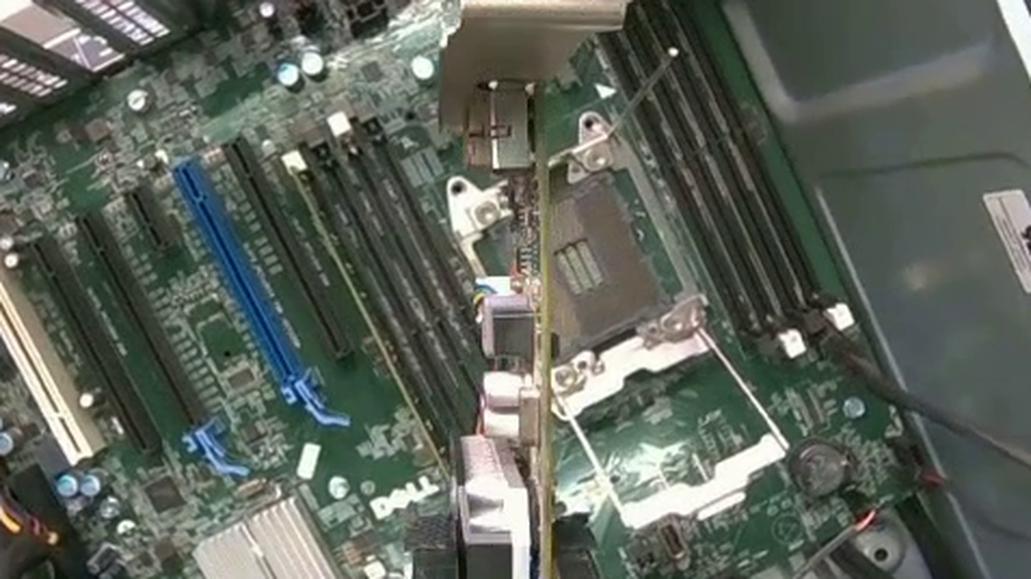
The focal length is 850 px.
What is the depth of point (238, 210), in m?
0.324
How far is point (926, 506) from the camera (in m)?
0.351
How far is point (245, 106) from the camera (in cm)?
32.3
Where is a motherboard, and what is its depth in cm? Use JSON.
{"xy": [219, 268], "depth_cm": 32.6}
